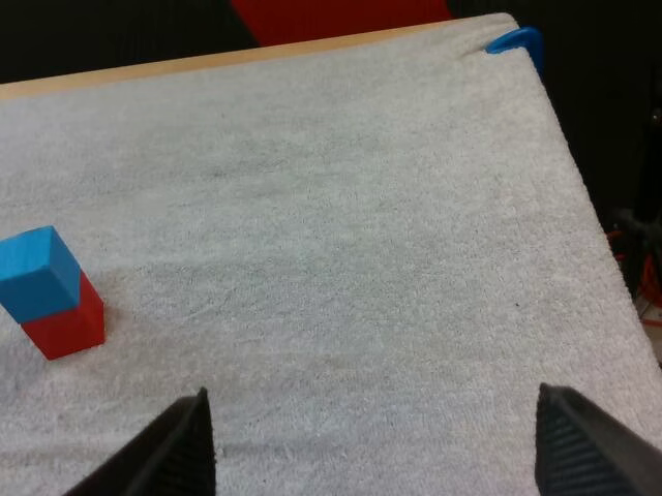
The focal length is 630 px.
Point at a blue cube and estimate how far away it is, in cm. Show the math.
Position in the image: (39, 271)
Endpoints: (25, 233), (48, 315)
Size in the image = √((48 − 25)² + (315 − 233)²) = 85 px
True size ≈ 5.5 cm
Depth = focal length × true size / size in the image = 630 × 5.5 / 85 = 40.8 cm
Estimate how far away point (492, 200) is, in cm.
48.0
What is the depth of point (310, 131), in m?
0.582
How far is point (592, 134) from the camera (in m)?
1.158
